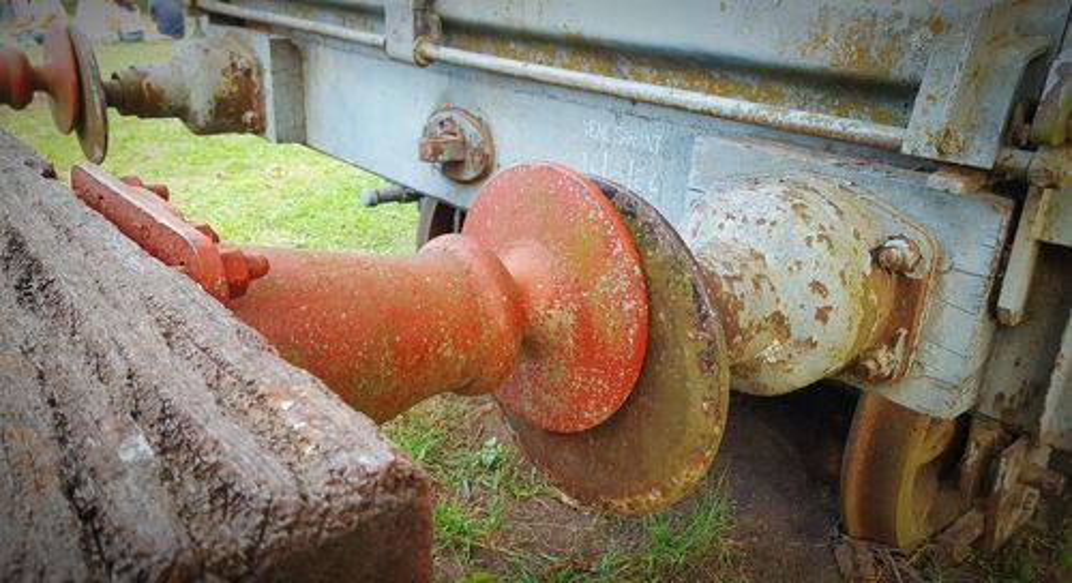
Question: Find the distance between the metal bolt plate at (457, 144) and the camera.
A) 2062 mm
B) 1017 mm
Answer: A

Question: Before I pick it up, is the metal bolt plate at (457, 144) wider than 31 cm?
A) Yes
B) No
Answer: B

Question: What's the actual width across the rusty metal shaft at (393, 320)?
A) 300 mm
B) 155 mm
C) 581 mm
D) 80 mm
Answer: B

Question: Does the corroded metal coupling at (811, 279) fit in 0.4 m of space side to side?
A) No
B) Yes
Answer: B

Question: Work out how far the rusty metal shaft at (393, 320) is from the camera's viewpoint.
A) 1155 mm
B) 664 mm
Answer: A

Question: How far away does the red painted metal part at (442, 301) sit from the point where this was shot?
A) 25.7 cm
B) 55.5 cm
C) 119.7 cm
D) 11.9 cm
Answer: C

